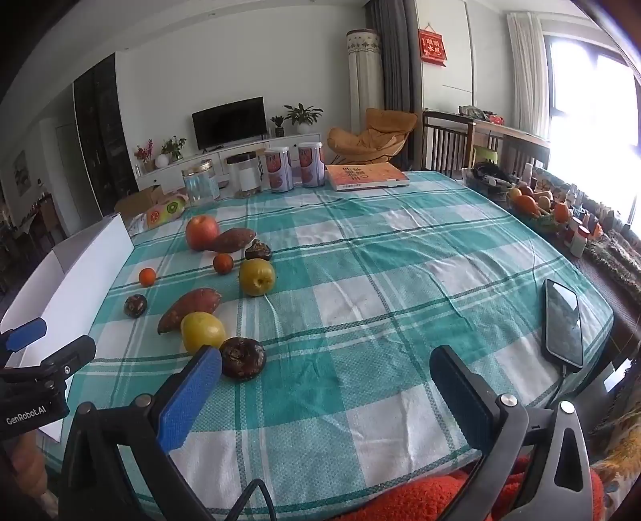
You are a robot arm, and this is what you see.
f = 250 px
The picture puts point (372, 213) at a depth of 49cm.
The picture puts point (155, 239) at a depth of 49cm.
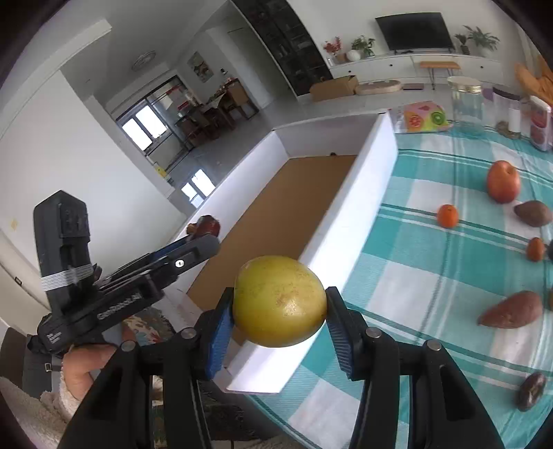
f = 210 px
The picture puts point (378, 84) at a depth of 188cm.
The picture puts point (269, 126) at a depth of 272cm.
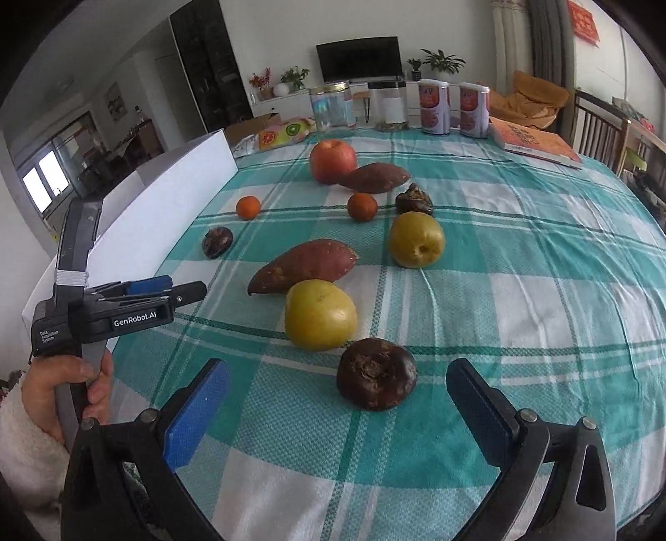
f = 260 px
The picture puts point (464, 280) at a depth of 20cm.
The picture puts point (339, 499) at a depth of 11cm.
